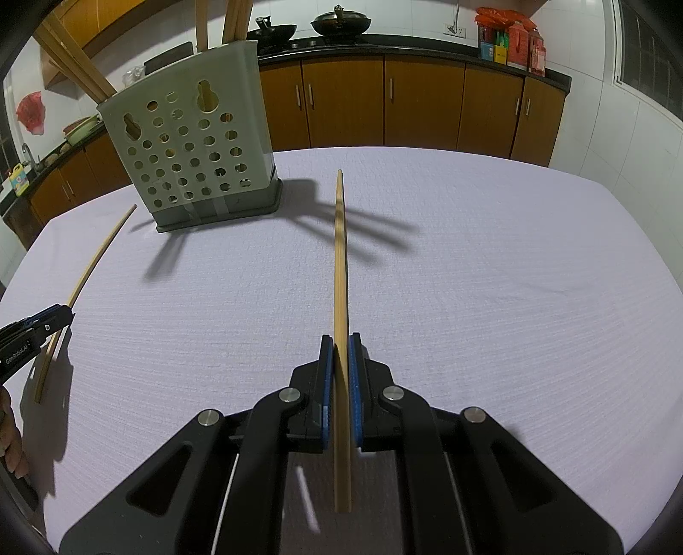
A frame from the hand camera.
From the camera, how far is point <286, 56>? About 87.1cm
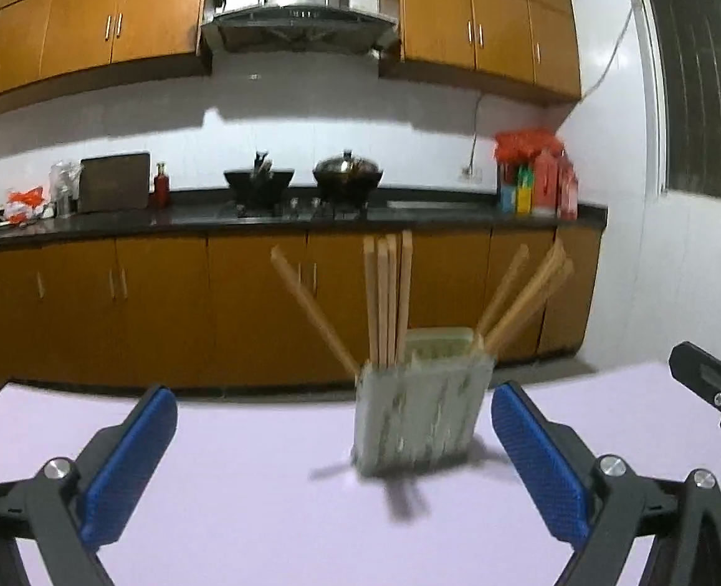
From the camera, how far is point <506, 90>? About 187.2cm
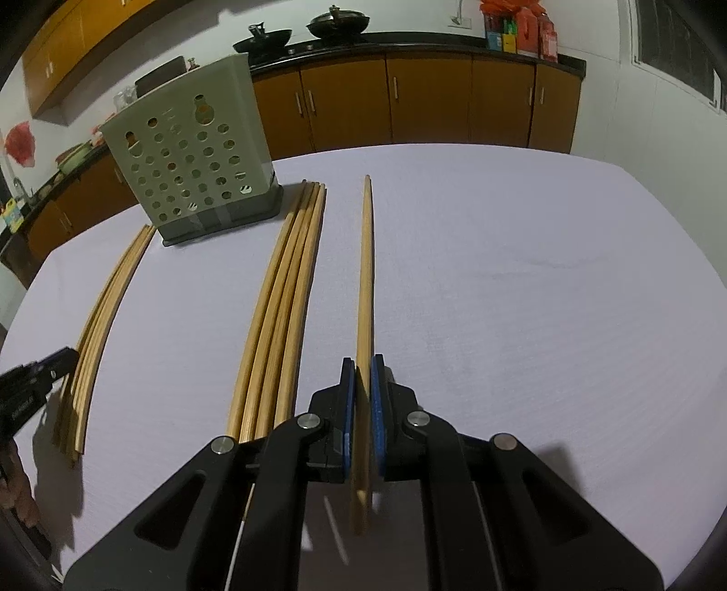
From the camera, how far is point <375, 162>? About 28.5cm
